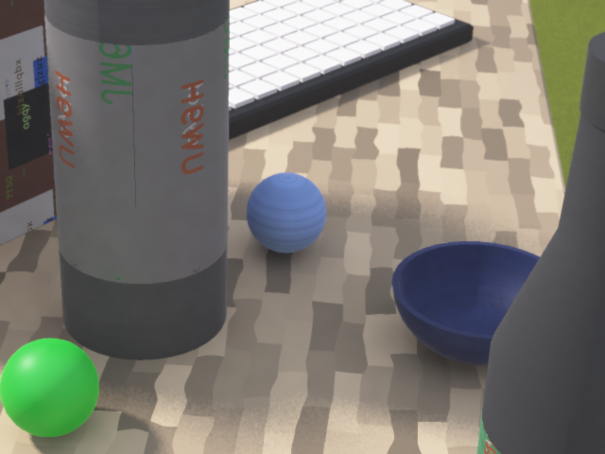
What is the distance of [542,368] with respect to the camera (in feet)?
1.220

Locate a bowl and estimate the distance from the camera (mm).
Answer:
(459, 295), 663 mm

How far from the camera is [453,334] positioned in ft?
1.960

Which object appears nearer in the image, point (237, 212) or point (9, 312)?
point (9, 312)

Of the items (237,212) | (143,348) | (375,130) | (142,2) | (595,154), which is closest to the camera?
(595,154)

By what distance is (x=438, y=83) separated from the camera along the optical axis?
2.945 feet

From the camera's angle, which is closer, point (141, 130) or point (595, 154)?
point (595, 154)

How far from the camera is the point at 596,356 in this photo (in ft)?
1.195

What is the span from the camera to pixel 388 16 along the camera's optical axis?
0.951 metres

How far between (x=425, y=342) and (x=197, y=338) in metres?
0.102

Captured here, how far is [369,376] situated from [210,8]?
0.177 meters

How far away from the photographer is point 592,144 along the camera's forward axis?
351mm

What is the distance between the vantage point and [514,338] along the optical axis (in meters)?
0.381

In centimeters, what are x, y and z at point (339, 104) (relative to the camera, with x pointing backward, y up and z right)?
(-86.5, 7.6, 2.3)

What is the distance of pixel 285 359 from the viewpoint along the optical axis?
0.626m

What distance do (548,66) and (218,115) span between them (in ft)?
7.812

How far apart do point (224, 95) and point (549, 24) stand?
8.547ft

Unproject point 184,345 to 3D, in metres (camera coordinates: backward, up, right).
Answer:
(-0.625, -0.053, -0.053)
